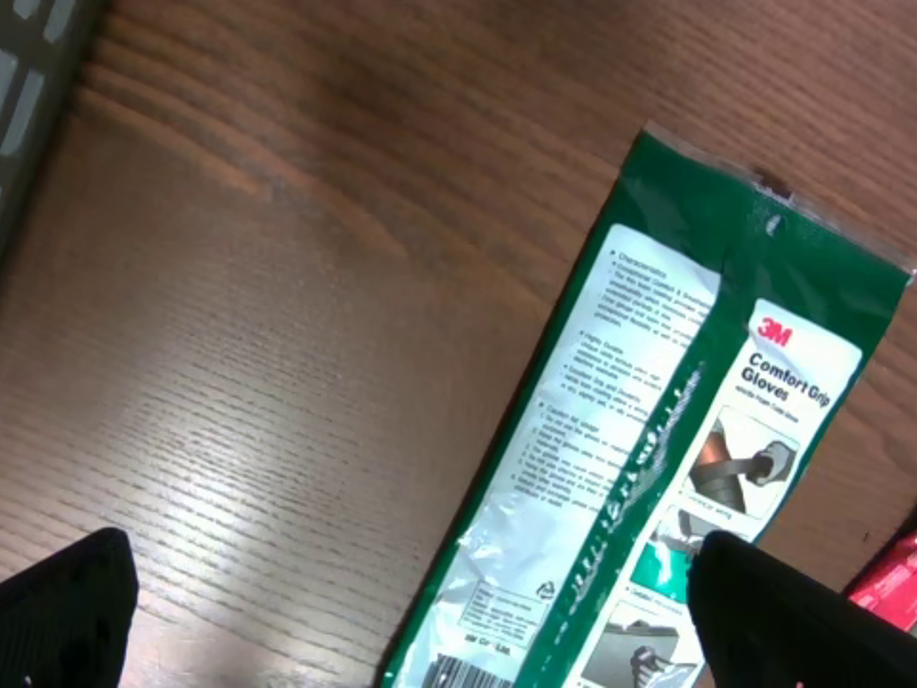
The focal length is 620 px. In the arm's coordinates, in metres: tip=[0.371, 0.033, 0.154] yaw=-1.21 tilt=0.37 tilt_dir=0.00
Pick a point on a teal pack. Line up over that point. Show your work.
Teal pack: pixel (723, 314)
Spot straight below the gripper: (351, 385)
Offset right in the picture ≈ 0.152 m
Offset up in the picture ≈ 0.030 m
Picture right, in the arm's axes = (cos(yaw), sin(yaw)) = (cos(-1.21), sin(-1.21)) = (0.353, -0.936)
Picture up, in the arm's axes = (-sin(yaw), cos(yaw)) = (0.936, 0.353)
Move = offset right * picture right + offset up * picture up = 0.152 * (0.353, -0.936) + 0.030 * (0.936, 0.353) = (0.082, -0.132) m
New position = tip + move = (0.371, 0.033) + (0.082, -0.132) = (0.453, -0.099) m
Distance to move = sqrt(0.082^2 + (-0.132)^2) = 0.155 m
Lined up to begin with (within 0.02 m)? 0.155 >= 0.02, so no
